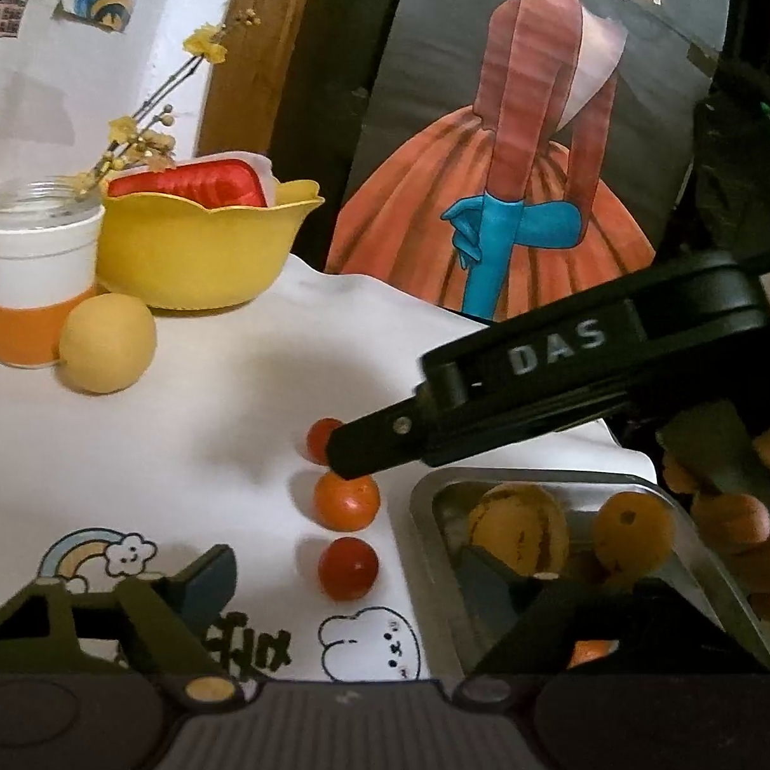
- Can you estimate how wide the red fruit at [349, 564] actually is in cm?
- 2 centimetres
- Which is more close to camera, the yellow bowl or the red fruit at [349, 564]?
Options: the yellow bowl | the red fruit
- the red fruit
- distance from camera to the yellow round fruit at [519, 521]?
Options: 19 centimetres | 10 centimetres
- 19 centimetres
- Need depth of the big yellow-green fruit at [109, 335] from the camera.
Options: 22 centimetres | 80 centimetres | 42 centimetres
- 22 centimetres
